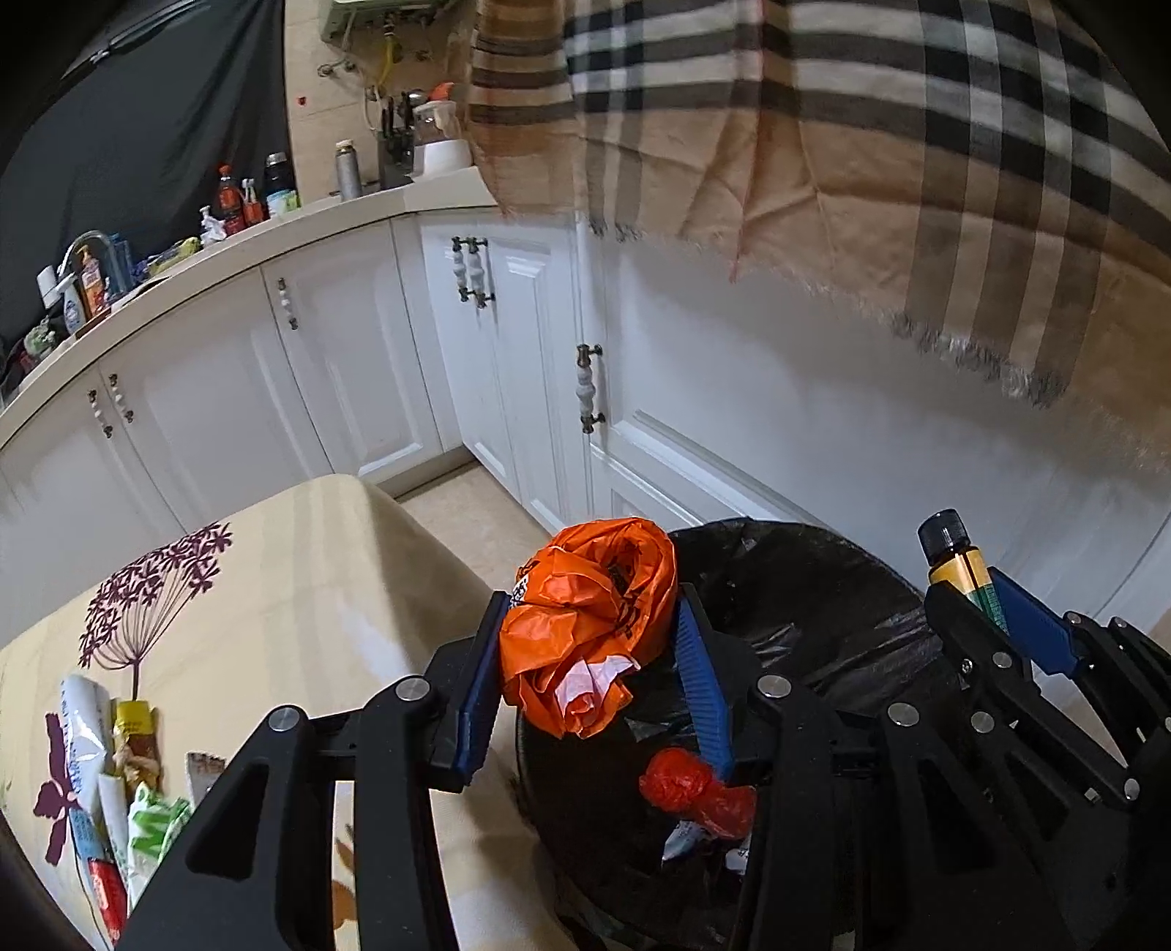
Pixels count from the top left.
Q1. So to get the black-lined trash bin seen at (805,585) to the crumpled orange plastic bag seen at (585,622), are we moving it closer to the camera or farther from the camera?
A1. closer

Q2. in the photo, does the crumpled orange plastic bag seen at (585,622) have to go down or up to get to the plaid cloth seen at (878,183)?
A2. up

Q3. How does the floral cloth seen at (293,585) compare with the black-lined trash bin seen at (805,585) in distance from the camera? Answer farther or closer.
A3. closer

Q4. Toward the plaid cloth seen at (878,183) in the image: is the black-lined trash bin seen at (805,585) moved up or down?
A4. up

